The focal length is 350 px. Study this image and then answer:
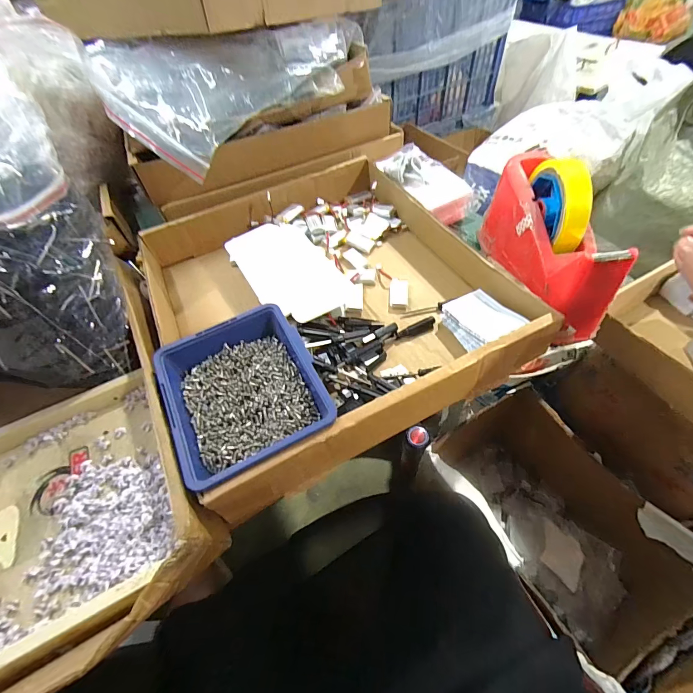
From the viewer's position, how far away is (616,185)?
954 millimetres

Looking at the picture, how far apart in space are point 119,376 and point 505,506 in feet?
2.833

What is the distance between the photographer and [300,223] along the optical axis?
495 mm

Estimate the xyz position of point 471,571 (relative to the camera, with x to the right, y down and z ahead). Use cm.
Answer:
(16.3, 29.4, 45.8)

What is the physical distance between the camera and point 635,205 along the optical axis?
93.5 centimetres

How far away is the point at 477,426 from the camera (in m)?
0.859

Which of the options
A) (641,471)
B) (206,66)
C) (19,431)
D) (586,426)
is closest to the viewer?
(19,431)

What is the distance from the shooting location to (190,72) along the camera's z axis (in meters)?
0.420

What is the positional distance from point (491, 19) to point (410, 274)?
1.375 metres

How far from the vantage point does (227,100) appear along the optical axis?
420mm

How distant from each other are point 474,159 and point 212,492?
3.892 feet

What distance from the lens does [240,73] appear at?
0.429m

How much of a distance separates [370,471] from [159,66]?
98.9 centimetres

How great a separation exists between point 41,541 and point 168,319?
221mm

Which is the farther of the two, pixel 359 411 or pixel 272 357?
pixel 272 357

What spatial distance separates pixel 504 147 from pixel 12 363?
1231 mm

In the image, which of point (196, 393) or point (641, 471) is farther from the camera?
point (641, 471)

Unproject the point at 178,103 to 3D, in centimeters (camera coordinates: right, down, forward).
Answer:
(-19.4, -28.1, 40.6)

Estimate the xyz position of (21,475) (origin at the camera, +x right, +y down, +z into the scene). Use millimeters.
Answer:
(-302, 120, 325)

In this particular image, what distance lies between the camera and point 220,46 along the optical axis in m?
0.433

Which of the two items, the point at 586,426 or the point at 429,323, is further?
the point at 586,426

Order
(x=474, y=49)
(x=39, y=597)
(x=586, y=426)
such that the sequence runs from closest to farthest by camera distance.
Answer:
1. (x=39, y=597)
2. (x=586, y=426)
3. (x=474, y=49)

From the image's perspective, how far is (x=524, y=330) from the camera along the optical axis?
31.6 centimetres
